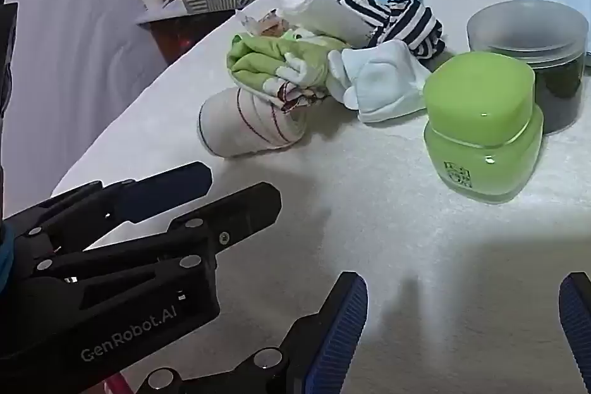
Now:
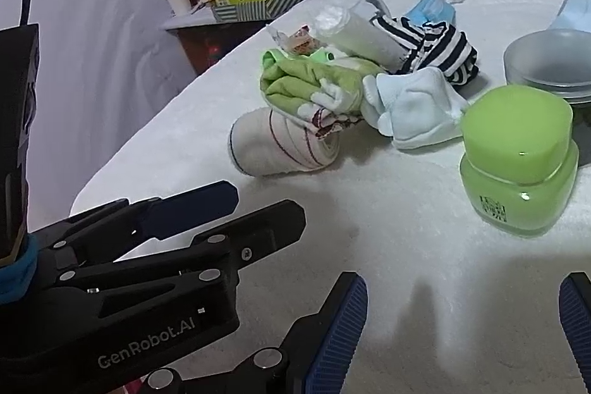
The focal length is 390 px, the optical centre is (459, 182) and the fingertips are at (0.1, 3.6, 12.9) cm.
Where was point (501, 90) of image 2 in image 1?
[464, 57]
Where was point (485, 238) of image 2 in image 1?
[451, 206]
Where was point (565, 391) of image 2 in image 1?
[535, 356]
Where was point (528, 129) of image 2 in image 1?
[490, 92]
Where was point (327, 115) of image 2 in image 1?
[292, 89]
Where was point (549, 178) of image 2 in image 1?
[513, 140]
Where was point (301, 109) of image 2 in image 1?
[266, 84]
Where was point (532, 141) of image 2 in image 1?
[494, 102]
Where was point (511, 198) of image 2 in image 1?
[475, 162]
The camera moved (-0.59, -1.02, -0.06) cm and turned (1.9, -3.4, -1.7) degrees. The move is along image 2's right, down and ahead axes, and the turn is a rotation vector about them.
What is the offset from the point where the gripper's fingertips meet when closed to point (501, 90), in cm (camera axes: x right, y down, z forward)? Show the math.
Same point in image 1: (464, 57)
Lens distortion: too large to triangulate
Depth by eye ~ 18.7 cm
Right of the camera = (x - centre x) * depth / focal length = (501 - 459) * 18.7 / 390 = 2.0 cm
Down from the camera = (y - centre y) * depth / focal length = (90 - 182) * 18.7 / 390 = -4.4 cm
From the fingertips = (right, down, depth) - fingertips = (2.0, -4.4, 18.7) - (0.1, 3.6, 12.9) = (1.9, -8.0, 5.8) cm
Is that point where the fingertips would close? no
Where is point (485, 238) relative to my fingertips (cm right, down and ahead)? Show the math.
Same point in image 1: (451, 206)
Lens distortion: small
Corrected for the turn = (451, 206) rotated by (-1.9, 3.4, 1.7) degrees = (473, 219)
Shift in y = 219 - 238 = -19 px
Pixels from centre = 219 - 182 = 37 px
Depth = (focal length * move down - pixels from centre * move ahead) / shift = (390 * (-1.02) - 37 * (-0.06)) / (-19) = (-397.8 - (-2.22)) / (-19) = -395.58 / (-19) = 20.8 cm
Right of the camera = (x - centre x) * depth / focal length = (485 - 459) * 20.8 / 390 = 1.4 cm
Down from the camera = (y - centre y) * depth / focal length = (238 - 182) * 20.8 / 390 = 3.0 cm
From the fingertips = (right, down, depth) - fingertips = (1.4, 3.0, 20.8) - (0.1, 3.6, 12.9) = (1.3, -0.6, 7.9) cm
Is that point where the fingertips would close? no
